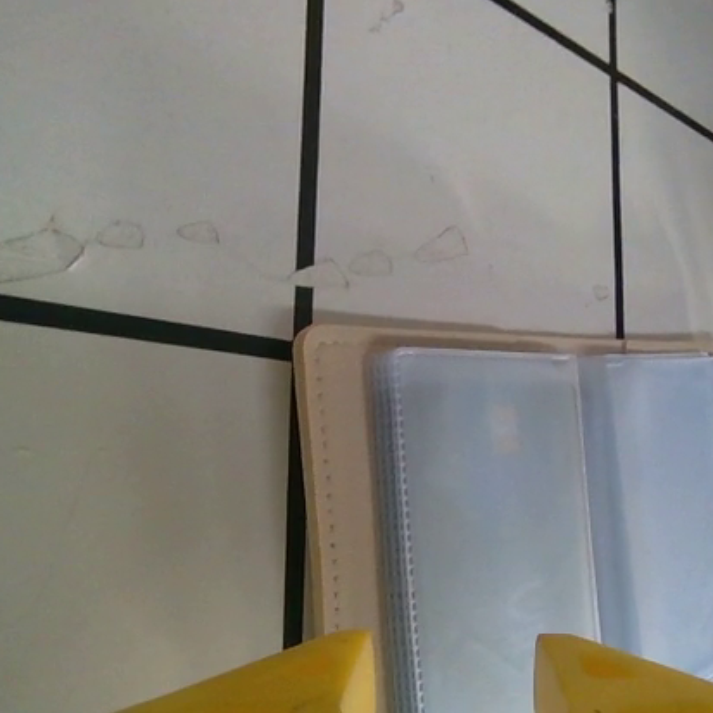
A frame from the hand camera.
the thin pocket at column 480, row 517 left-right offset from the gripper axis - right by 0.006 metres
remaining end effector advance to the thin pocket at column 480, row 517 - 0.048 metres
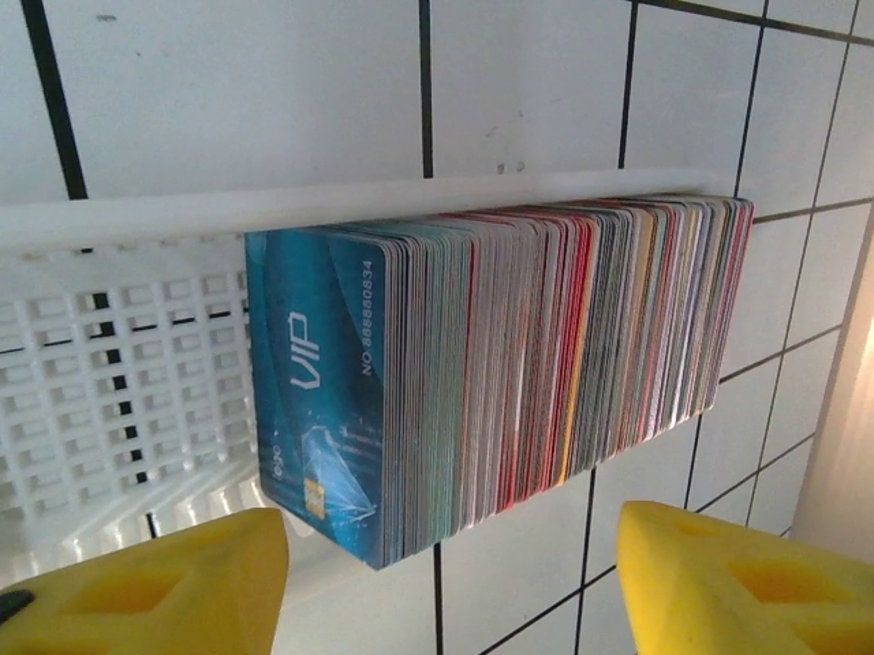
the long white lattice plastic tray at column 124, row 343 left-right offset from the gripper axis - left by 0.083 metres
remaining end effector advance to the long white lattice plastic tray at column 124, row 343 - 0.054 metres
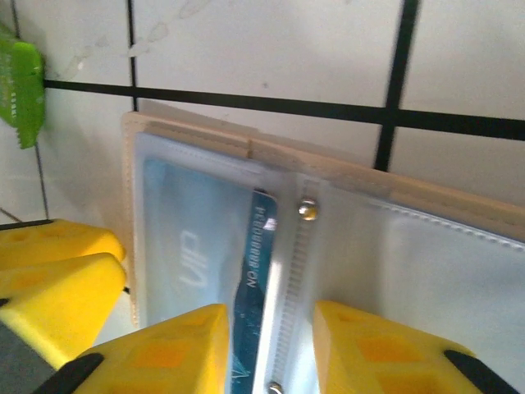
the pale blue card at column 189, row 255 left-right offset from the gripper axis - left by 0.030 metres
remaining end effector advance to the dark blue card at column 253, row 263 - 0.017 metres
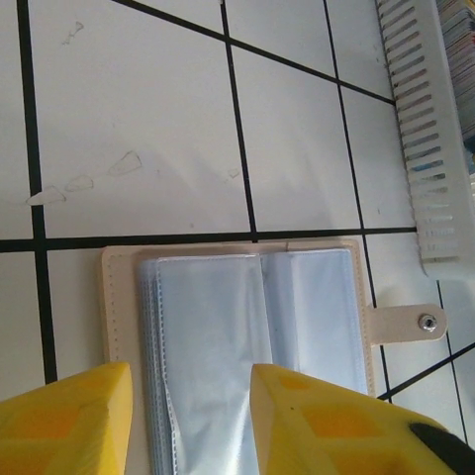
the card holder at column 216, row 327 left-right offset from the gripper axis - right by 0.011 metres
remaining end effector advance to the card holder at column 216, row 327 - 0.052 metres
